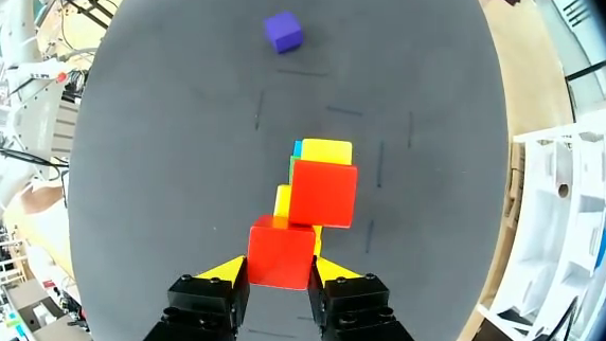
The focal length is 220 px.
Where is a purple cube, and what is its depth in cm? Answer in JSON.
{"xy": [283, 29], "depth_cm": 19.1}
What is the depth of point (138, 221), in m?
0.235
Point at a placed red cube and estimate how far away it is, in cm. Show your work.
Location: (323, 185)
Opposite edges: (291, 190), (355, 197)
Apparent span = sqrt((355 - 291)^2 + (197 - 190)^2) = 64 px
Physical span: about 3.0 cm
Distance from the camera = focal length * physical span / apparent span = 220 * 3.0 / 64 = 10.3 cm
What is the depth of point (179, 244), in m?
0.231
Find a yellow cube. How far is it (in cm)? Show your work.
Location: (323, 150)
Opposite edges: (302, 149), (351, 153)
Apparent span = sqrt((351 - 302)^2 + (153 - 149)^2) = 49 px
Physical span: about 2.9 cm
Distance from the camera = focal length * physical span / apparent span = 220 * 2.9 / 49 = 13.0 cm
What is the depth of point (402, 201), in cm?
21.3
